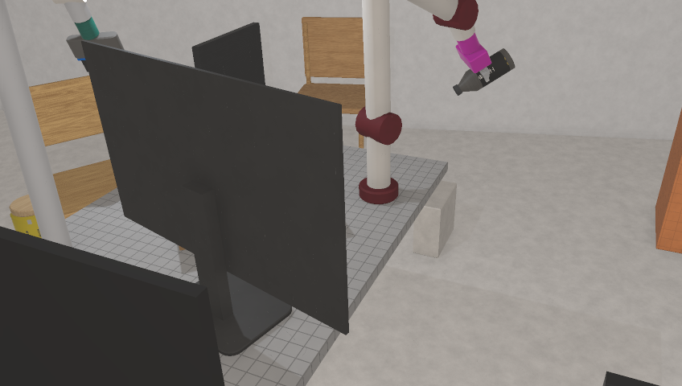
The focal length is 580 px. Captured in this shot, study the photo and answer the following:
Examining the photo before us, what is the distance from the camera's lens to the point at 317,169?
787 millimetres

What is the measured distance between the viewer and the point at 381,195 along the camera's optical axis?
1448mm

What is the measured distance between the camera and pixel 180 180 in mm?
1031

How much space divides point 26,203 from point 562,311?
6.380 feet

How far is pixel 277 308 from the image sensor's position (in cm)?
110.9

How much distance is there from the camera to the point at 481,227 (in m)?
2.870

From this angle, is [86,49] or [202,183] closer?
[202,183]

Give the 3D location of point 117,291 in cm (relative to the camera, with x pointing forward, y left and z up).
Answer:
(69.1, 26.7, -11.8)

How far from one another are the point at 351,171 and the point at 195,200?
71.8 centimetres

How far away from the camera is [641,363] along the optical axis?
6.727 feet

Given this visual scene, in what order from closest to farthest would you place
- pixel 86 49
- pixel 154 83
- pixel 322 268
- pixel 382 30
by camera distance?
pixel 322 268 → pixel 154 83 → pixel 86 49 → pixel 382 30

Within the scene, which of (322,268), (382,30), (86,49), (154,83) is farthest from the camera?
(382,30)

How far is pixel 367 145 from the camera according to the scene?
1.426 meters

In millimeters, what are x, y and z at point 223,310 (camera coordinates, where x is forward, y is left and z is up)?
(1076, 218, -218)

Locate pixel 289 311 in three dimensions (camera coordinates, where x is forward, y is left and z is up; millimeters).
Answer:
(1102, 97, -226)

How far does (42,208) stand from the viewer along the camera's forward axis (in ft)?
3.189

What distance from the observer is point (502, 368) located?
6.730ft

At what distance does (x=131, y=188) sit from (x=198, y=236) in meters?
0.244

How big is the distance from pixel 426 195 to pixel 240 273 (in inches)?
25.38

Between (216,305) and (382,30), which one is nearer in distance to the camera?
(216,305)

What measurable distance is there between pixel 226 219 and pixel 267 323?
224mm

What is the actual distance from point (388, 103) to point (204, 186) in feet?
1.819

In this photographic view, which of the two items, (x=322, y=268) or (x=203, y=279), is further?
(x=203, y=279)
